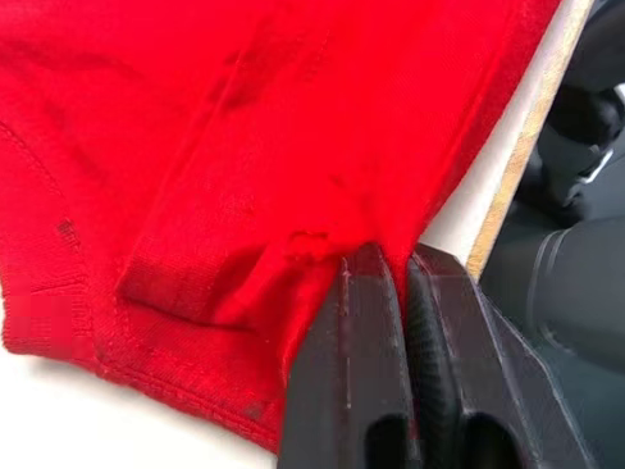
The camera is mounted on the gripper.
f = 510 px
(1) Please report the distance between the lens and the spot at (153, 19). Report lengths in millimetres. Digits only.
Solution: 120
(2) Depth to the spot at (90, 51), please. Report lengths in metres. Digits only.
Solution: 0.120
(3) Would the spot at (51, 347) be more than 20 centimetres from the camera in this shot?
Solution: Nope
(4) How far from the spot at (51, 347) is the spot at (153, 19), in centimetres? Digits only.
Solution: 7.7
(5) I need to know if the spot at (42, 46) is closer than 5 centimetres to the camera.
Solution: Nope
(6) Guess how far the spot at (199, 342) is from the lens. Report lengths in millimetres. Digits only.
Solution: 98
